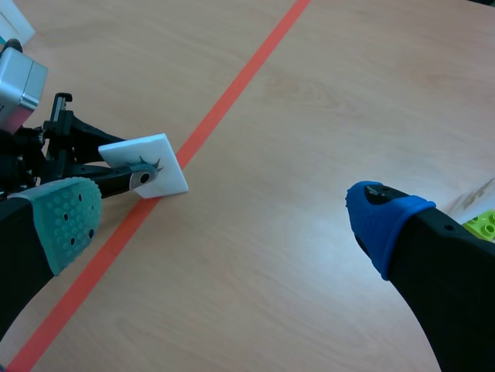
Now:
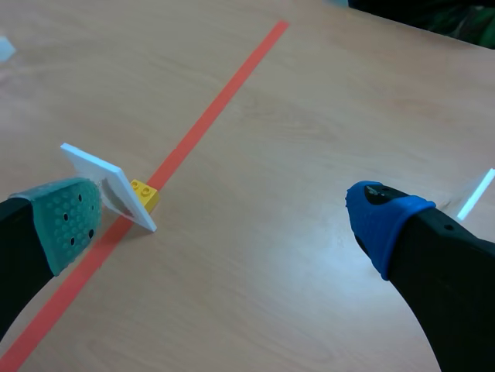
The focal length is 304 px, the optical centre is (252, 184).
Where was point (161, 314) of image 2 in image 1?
[186, 293]
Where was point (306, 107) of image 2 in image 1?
[331, 84]
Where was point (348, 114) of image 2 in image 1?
[375, 91]
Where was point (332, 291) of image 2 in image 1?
[360, 272]
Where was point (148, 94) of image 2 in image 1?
[168, 74]
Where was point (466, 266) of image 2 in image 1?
on the gripper
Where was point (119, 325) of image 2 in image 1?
[145, 303]
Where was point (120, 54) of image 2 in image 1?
[138, 33]
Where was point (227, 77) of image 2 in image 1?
[247, 54]
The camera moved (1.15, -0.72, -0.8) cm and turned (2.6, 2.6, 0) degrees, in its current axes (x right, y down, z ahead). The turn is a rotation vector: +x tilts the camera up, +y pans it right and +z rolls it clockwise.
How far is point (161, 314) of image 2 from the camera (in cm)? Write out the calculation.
Same point in image 1: (186, 293)
Lens distortion: small
Without the rotation = (186, 293) rotated by (-2.6, -2.6, 0) degrees = (170, 310)
Disparity in x = 170 − 161 = 9 px, too small to triangulate
Estimated depth ≈ 29.7 cm
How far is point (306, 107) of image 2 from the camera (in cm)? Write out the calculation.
Same point in image 1: (331, 84)
Lens distortion: small
Without the rotation = (331, 84) rotated by (-2.6, -2.6, 0) degrees = (315, 100)
Disparity in x = 315 − 306 = 9 px, too small to triangulate
Estimated depth ≈ 42.4 cm
